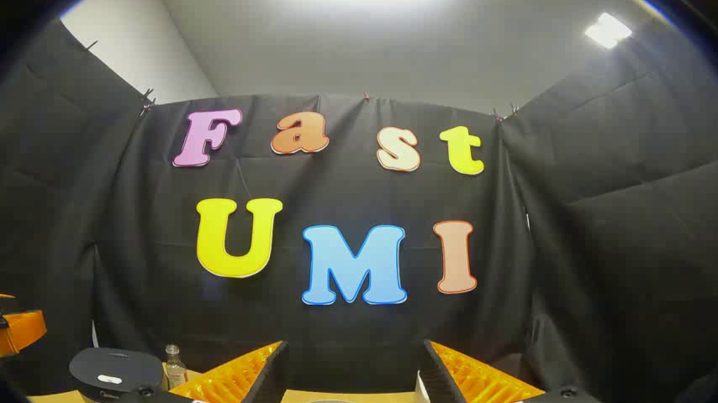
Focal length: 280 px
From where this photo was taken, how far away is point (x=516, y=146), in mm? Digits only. 1132
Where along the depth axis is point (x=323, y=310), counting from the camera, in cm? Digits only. 81.2
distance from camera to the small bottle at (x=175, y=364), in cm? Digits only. 47.5
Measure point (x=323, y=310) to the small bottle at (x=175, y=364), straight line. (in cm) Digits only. 52.9
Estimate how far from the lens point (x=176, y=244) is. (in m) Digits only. 0.829
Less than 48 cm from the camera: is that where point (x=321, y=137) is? no
